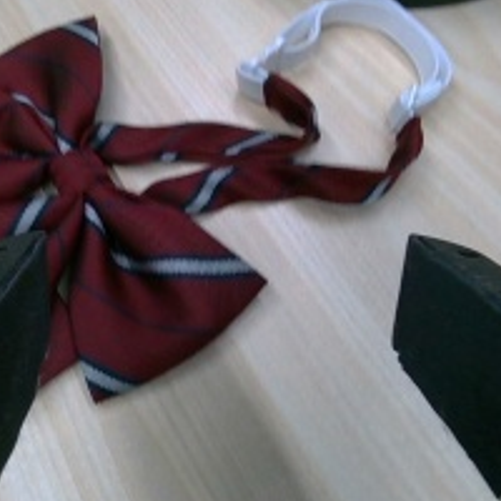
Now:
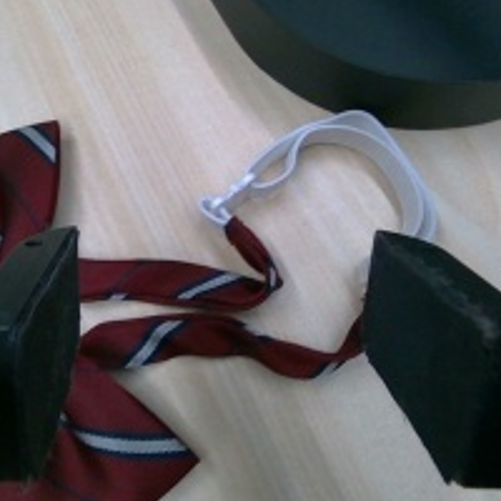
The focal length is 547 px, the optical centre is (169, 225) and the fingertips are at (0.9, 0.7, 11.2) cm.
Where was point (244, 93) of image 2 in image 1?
out of view
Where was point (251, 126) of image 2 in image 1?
[270, 16]
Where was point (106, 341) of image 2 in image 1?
[164, 191]
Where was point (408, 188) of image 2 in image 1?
[421, 47]
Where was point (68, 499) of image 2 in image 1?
[144, 329]
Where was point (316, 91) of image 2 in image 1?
out of view
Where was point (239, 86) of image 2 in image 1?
out of view
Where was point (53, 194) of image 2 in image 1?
[99, 76]
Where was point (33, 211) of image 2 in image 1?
[83, 92]
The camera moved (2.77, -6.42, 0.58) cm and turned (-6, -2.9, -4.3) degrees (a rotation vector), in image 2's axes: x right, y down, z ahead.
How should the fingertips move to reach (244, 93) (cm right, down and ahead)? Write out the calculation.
In image 1: out of view, so can't triangulate
Estimated depth ≈ 19.6 cm
Right of the camera = (x - centre x) * depth / focal length = (244 - 169) * 19.6 / 547 = 2.7 cm
Down from the camera = (y - centre y) * depth / focal length = (93 - 225) * 19.6 / 547 = -4.7 cm
From the fingertips = (right, down, depth) - fingertips = (2.7, -4.7, 19.6) - (0.9, 0.7, 11.2) = (1.8, -5.4, 8.4) cm
Between the fingers? no
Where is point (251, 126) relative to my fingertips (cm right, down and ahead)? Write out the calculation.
In image 1: (270, 16)
Lens distortion: small
Corrected for the turn = (270, 16) rotated by (6, 2.9, 4.3) degrees = (323, -46)
Disparity in y = -46 - 126 = -172 px
Pixels from centre = -46 - 225 = -271 px
Depth = (focal length * move down - pixels from centre * move ahead) / disparity = (547 * (-6.42) - (-271) * 0.58) / (-172) = (-3511.74 - (-157.18)) / (-172) = -3354.56 / (-172) = 19.5 cm
Right of the camera = (x - centre x) * depth / focal length = (251 - 169) * 19.5 / 547 = 2.9 cm
Down from the camera = (y - centre y) * depth / focal length = (126 - 225) * 19.5 / 547 = -3.5 cm
From the fingertips = (right, down, depth) - fingertips = (2.9, -3.5, 19.5) - (0.9, 0.7, 11.2) = (2.0, -4.2, 8.3) cm
Between the fingers? no
